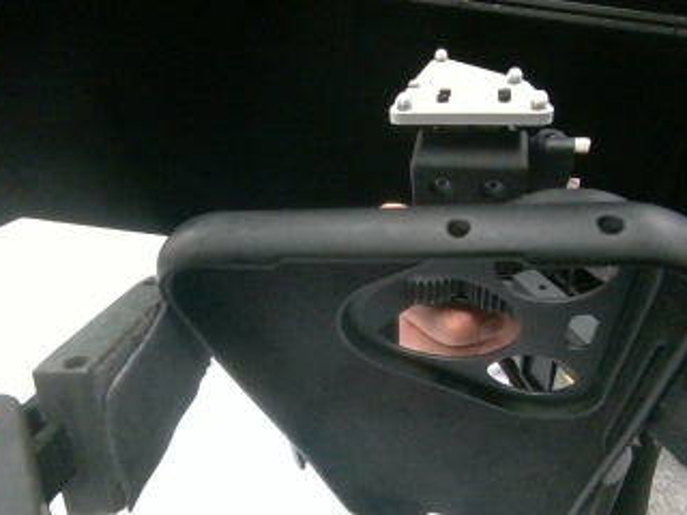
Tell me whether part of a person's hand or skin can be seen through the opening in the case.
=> Yes, some skin is visible through the opening.
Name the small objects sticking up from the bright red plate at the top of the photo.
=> The plate is white; small rounded knobs.
What's the distance from my viewpoint to the case at x=331, y=387? A rough figure will do. Answer in a sentence.
=> The estimated depth of the case at x=331, y=387 from the camera is 0.08 m.
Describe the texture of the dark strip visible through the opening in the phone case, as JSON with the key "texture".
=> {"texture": "ridged"}
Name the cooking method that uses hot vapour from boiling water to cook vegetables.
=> Steaming
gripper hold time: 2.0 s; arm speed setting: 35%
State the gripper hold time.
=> The gripper hold time is 2.0 s.
